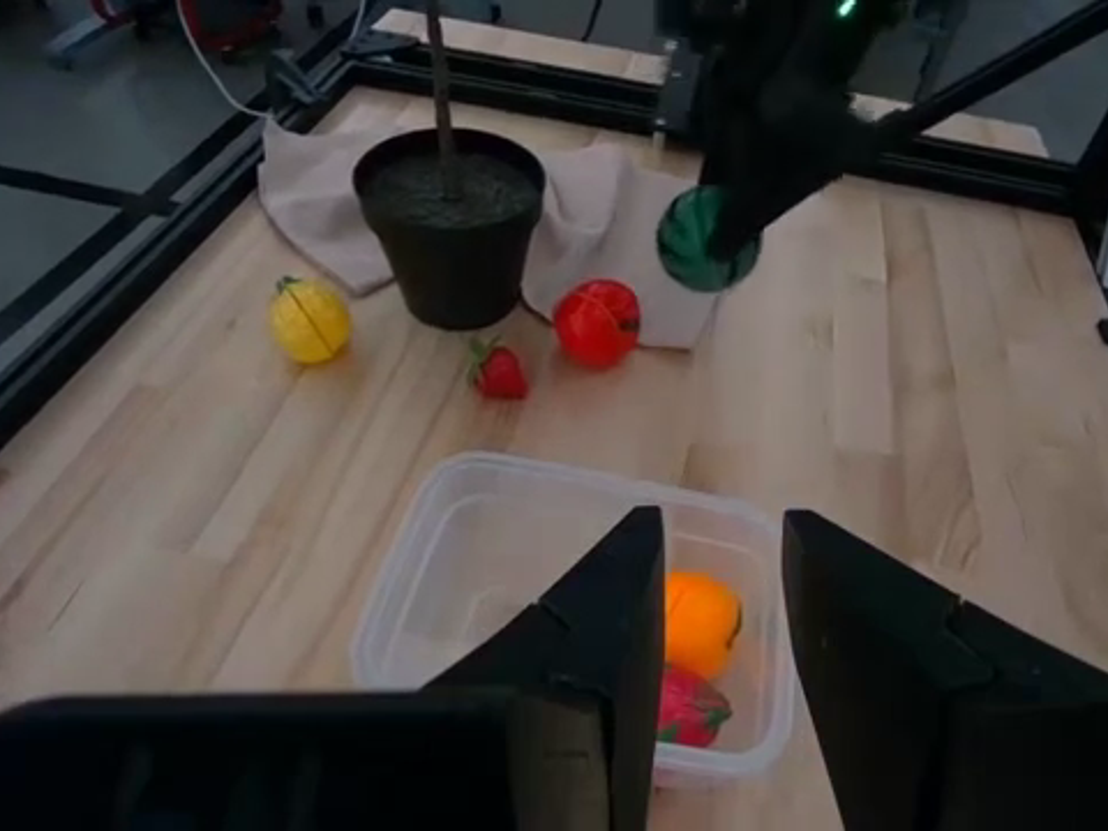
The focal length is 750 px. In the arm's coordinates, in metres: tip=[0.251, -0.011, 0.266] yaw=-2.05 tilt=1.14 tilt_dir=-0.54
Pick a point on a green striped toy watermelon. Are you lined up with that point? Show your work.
Green striped toy watermelon: at (707, 243)
Where the gripper would land if lowered vertically: below the image
Offset right in the image ≈ 0.035 m
Offset up in the image ≈ 0.306 m
Image right, in the arm's axes = (cos(yaw), sin(yaw)) = (cos(-2.05), sin(-2.05)) = (-0.461, -0.887)
Image up, in the arm's axes = (-sin(yaw), cos(yaw)) = (0.887, -0.461)
Move = offset right × image right + offset up × image up = 0.035 × (-0.461, -0.887) + 0.306 × (0.887, -0.461) = (0.255, -0.172) m
Goal = tip + move = (0.251, -0.011) + (0.255, -0.172) = (0.506, -0.183) m
Distance to move = √(0.255² + (-0.172)²) = 0.308 m
Lined up (within 0.02 m)? 0.308 ≥ 0.02, so no
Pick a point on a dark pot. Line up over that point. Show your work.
Dark pot: at (451, 220)
Where the gripper would land if lowered vertically: below the image
Offset right in the image ≈ -0.119 m
Offset up in the image ≈ 0.356 m
Image right, in the arm's axes = (cos(yaw), sin(yaw)) = (cos(-2.05), sin(-2.05)) = (-0.461, -0.887)
Image up, in the arm's axes = (-sin(yaw), cos(yaw)) = (0.887, -0.461)
Move = offset right × image right + offset up × image up = -0.119 × (-0.461, -0.887) + 0.356 × (0.887, -0.461) = (0.371, -0.059) m
Goal = tip + move = (0.251, -0.011) + (0.371, -0.059) = (0.622, -0.070) m
Distance to move = √(0.371² + (-0.059)²) = 0.376 m
Lined up to begin with (within 0.02 m)? 0.376 ≥ 0.02, so no
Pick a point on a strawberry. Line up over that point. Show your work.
Strawberry: at (502, 368)
Where the gripper would land if lowered vertically: below the image
Offset right in the image ≈ -0.078 m
Offset up in the image ≈ 0.298 m
Image right, in the arm's axes = (cos(yaw), sin(yaw)) = (cos(-2.05), sin(-2.05)) = (-0.461, -0.887)
Image up, in the arm's axes = (-sin(yaw), cos(yaw)) = (0.887, -0.461)
Move = offset right × image right + offset up × image up = -0.078 × (-0.461, -0.887) + 0.298 × (0.887, -0.461) = (0.300, -0.068) m
Goal = tip + move = (0.251, -0.011) + (0.300, -0.068) = (0.551, -0.079) m
Distance to move = √(0.300² + (-0.068)²) = 0.308 m
Lined up to begin with (within 0.02 m)? 0.308 ≥ 0.02, so no
